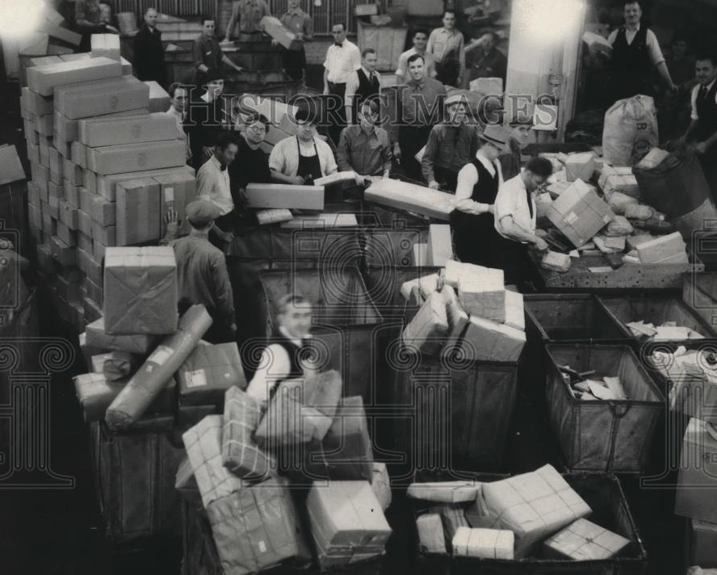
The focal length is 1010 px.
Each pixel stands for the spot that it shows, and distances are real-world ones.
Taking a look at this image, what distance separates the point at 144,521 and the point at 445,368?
6.45 feet

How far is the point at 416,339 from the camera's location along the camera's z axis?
19.9 feet

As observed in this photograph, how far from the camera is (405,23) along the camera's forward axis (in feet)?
59.7

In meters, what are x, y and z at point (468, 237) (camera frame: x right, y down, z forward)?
(0.87, -0.39, 7.89)

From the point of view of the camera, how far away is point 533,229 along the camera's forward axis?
7.57 metres

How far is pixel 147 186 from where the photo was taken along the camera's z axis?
22.5 feet

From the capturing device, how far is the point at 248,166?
7903 millimetres

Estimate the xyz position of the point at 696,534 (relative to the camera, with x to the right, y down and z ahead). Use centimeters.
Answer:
(191, 139, 569)

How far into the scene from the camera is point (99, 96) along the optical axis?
715cm

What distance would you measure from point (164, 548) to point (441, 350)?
6.48 ft

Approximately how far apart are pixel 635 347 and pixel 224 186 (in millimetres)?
3152

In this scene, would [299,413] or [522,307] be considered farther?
[522,307]

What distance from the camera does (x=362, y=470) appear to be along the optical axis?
16.5ft

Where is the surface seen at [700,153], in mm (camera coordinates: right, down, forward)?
(3263, -1283, 9587)

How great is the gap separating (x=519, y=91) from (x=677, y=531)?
21.5 feet

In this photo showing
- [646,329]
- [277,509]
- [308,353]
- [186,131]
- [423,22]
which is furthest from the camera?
[423,22]

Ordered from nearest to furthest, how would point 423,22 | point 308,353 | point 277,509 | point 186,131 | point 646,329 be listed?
point 277,509 < point 308,353 < point 646,329 < point 186,131 < point 423,22

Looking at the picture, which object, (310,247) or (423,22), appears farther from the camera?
(423,22)

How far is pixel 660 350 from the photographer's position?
6.93m

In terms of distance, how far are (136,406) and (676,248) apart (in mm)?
4518

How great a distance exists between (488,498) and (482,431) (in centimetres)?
81

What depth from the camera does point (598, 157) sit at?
1023 cm

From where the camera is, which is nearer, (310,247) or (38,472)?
(38,472)
